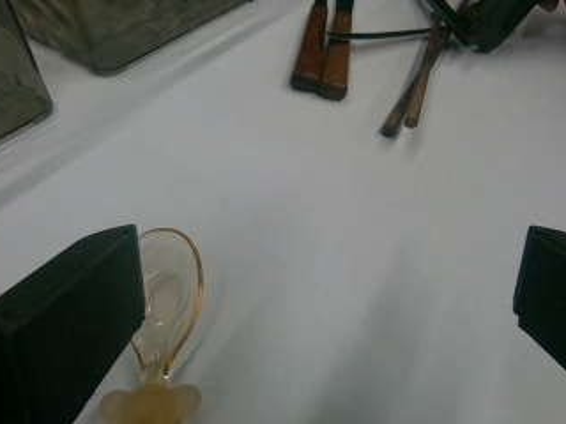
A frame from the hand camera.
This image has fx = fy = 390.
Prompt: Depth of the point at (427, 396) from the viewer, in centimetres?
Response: Somewhere near 12.7 centimetres.

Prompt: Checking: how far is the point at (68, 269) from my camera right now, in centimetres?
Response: Its depth is about 6.8 centimetres.

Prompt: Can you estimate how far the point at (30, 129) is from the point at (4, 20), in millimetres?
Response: 48 millimetres

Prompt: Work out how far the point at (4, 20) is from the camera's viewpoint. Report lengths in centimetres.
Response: Approximately 15.5 centimetres.

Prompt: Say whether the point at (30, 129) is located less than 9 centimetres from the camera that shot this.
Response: no

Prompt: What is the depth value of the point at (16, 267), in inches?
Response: 5.5 inches.

